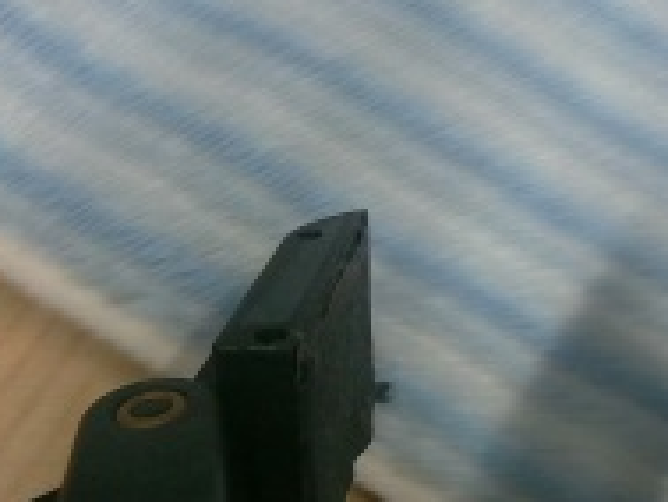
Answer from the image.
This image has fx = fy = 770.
Where in the image do you see the towel, and how far from the camera (in centimeters)?
<609, 40>, 14.4cm
Does the gap between the lens and the spot at pixel <256, 376> exceed 10cm? Return a boolean.
False
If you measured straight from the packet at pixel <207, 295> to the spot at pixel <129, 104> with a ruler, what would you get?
I can't spot any packet.
Please tell me the depth of the spot at pixel <295, 443> as seen from the camera.
7.4cm
